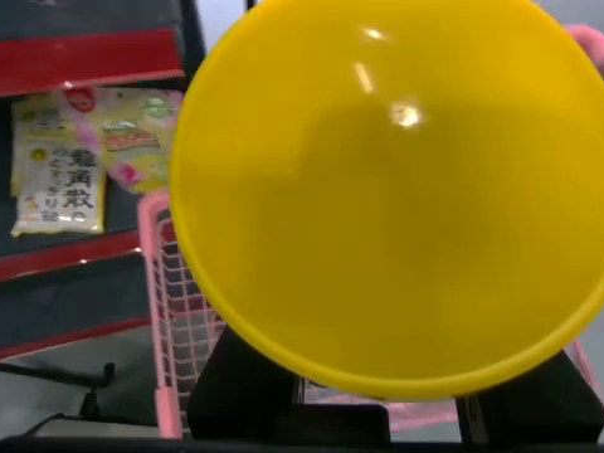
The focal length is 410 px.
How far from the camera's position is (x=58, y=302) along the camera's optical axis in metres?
1.079

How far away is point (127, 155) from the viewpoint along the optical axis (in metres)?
0.671

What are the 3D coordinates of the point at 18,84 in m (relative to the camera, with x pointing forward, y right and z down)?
(0.374, -0.239, -0.120)

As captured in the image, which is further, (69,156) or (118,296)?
(118,296)

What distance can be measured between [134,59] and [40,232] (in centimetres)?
46.7

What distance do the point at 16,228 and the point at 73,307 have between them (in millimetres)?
432

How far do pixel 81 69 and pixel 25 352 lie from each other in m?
0.945

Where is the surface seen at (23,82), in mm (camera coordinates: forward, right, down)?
(373, -235, -122)

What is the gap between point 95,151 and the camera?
0.666 metres

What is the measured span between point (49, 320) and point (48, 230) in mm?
465

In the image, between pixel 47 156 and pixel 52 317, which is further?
pixel 52 317

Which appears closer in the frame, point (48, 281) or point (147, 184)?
point (147, 184)

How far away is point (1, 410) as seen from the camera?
1.095 m

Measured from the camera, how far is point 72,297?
108.2 cm

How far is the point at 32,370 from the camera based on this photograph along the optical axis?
1.098 m

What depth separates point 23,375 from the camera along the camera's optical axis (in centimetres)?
111.1

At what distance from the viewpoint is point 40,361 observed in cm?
112.1

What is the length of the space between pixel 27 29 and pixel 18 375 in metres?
1.053

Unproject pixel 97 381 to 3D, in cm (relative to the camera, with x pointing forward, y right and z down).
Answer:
(111.9, -52.4, 40.3)

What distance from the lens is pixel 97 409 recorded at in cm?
107.5

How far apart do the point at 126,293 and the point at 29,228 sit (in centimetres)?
41.6
